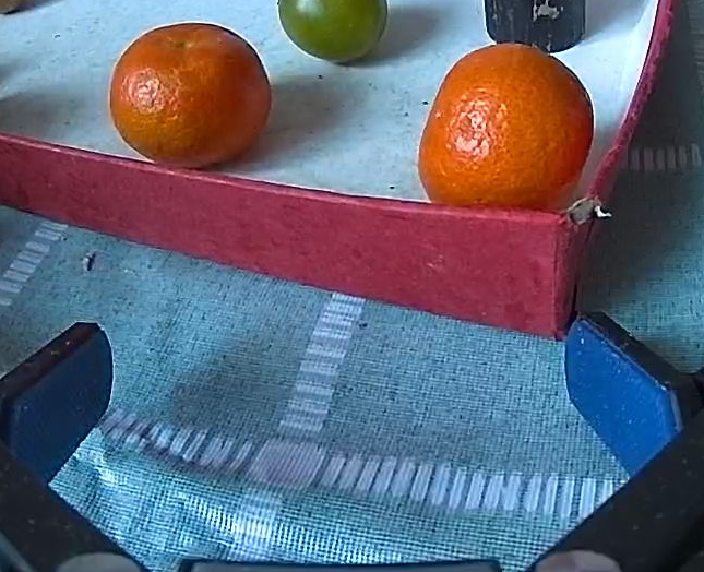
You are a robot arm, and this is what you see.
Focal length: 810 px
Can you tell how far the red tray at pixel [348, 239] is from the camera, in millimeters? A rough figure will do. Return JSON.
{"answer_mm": 167}
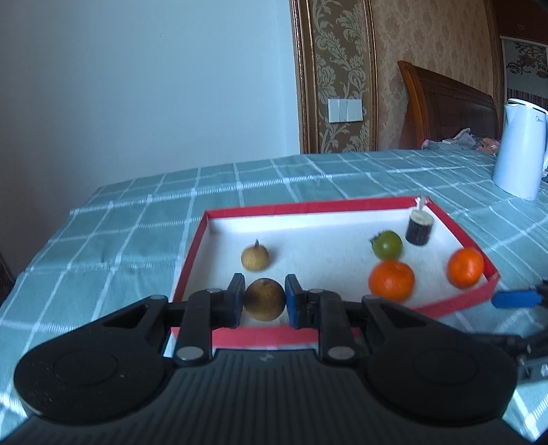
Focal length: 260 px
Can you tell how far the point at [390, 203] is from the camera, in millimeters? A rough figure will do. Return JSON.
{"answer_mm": 342}
